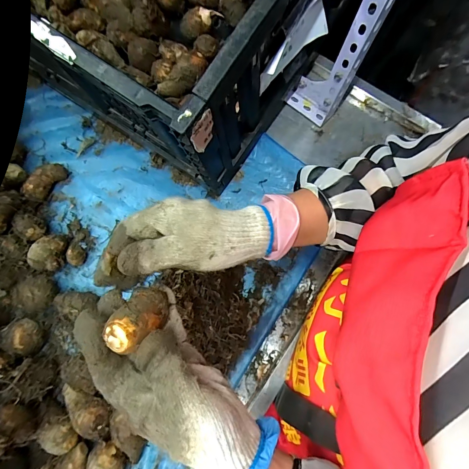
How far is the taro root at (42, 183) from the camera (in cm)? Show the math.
Opposite edges: (61, 164), (27, 198)
Real span: about 7.0 cm
Apparent span = sqrt((61 - 27)^2 + (198 - 164)^2) = 48 px
Focal length: about 310 px
Depth = focal length * real span / apparent span = 310 * 7.0 / 48 = 45.2 cm
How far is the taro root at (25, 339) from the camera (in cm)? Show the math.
Opposite edges: (0, 336), (44, 336)
Real span: about 5.6 cm
Apparent span = 44 - 0 = 44 px
Depth = focal length * real span / apparent span = 310 * 5.6 / 44 = 39.5 cm
